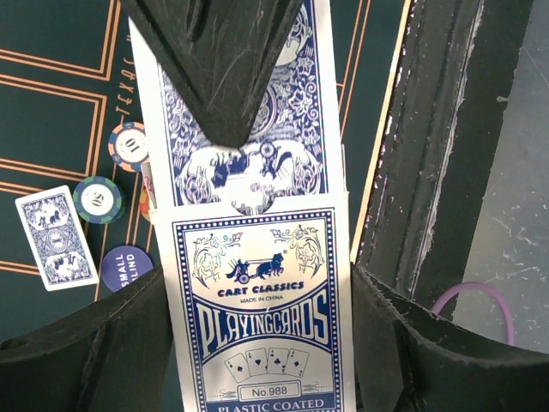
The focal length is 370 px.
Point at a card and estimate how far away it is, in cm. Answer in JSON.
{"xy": [45, 208], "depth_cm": 31.6}
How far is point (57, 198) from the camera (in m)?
0.311
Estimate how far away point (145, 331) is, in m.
0.104
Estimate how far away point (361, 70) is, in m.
0.341
